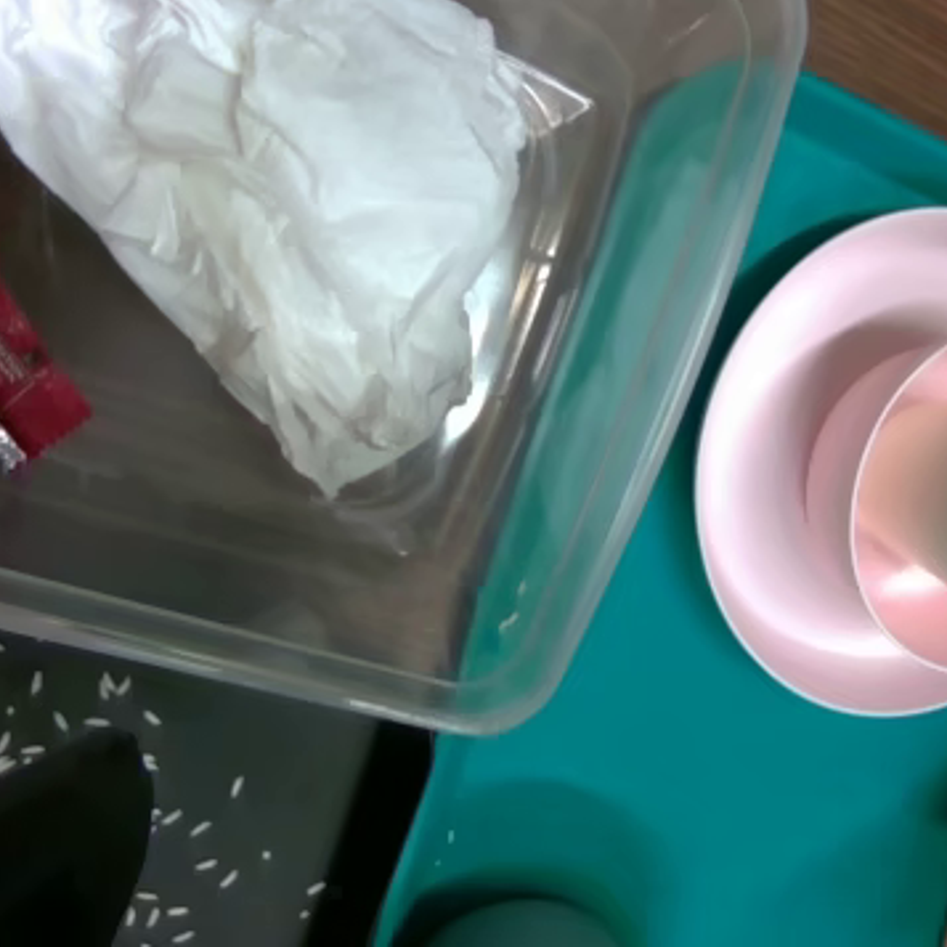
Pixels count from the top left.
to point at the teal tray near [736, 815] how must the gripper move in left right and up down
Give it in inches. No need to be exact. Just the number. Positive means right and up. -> 3, -8
